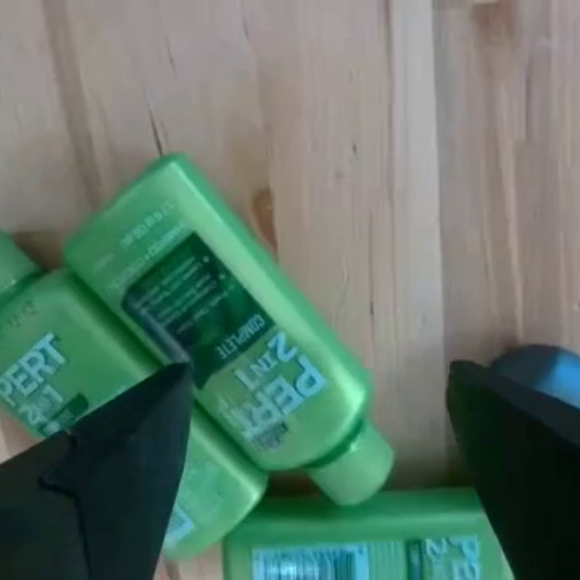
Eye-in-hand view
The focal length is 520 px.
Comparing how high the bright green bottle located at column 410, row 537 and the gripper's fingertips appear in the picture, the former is lower.
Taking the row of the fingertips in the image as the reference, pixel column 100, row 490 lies below it.
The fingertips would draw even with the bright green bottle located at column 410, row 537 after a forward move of 1.1 cm.
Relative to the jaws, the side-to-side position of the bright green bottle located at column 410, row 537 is 2.4 cm to the right.
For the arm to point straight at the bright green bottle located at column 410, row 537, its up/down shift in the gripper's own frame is 5.4 cm down.
